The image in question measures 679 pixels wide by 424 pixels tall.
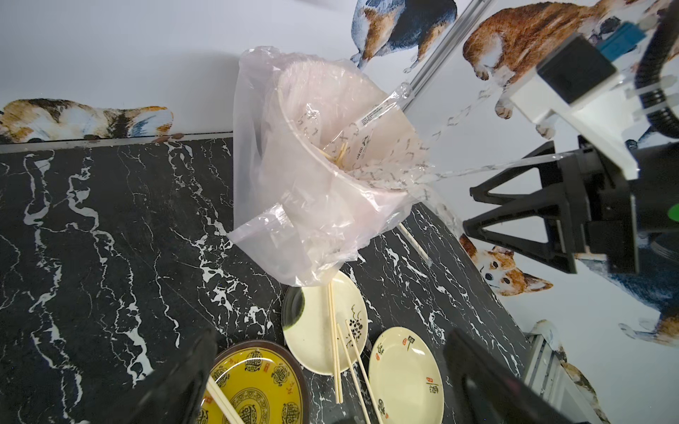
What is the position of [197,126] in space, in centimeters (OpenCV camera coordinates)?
(-26.6, -15.0, 47.2)

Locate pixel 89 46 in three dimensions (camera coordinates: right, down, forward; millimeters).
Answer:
(-311, -193, 303)

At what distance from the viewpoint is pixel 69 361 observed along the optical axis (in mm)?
245

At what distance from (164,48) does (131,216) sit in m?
0.23

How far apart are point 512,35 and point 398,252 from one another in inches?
21.41

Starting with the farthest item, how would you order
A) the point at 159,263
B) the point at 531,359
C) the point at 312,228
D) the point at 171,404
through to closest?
1. the point at 531,359
2. the point at 159,263
3. the point at 312,228
4. the point at 171,404

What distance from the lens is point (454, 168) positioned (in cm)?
71.3

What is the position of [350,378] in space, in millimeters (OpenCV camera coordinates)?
(28, 245, 363)

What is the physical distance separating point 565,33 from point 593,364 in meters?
0.71

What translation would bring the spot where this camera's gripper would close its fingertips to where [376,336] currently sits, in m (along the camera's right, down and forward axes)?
(0.076, 0.161, 0.318)

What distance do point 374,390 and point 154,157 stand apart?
0.49 metres

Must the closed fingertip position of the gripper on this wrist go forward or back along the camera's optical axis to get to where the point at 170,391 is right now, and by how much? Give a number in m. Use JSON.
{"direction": "back", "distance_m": 0.029}

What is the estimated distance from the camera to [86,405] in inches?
9.30

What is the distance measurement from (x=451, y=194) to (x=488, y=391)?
73.9 cm

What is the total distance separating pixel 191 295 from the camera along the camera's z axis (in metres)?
0.32

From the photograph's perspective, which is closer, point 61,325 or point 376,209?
point 376,209

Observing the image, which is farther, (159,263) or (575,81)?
(159,263)

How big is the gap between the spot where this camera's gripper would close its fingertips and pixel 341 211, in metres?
0.14

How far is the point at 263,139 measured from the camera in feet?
0.74

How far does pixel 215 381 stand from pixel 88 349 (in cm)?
13.7

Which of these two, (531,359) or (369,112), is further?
(531,359)

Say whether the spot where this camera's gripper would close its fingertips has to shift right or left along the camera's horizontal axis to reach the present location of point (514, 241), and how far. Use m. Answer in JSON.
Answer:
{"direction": "right", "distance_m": 0.150}

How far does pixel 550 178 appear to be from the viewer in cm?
21.5

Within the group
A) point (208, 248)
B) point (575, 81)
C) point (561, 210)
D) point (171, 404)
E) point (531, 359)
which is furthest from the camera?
point (531, 359)

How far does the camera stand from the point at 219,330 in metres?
0.32

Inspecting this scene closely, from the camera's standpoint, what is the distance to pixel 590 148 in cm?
18.1

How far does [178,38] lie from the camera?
34.5 centimetres
